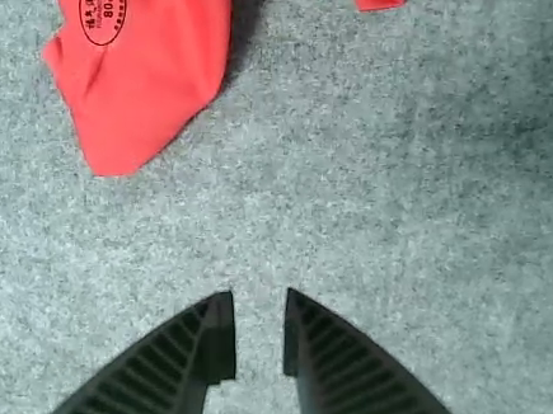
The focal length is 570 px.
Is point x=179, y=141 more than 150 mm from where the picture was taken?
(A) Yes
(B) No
A
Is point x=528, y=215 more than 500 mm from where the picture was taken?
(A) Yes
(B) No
B
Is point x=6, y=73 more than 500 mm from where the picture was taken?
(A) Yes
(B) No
B
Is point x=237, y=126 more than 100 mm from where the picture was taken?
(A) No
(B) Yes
B
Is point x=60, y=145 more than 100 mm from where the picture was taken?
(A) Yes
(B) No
A
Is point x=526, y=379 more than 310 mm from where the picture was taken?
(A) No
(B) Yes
A
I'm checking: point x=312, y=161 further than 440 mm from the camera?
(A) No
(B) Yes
A
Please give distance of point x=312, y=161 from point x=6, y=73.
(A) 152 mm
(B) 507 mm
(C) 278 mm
A
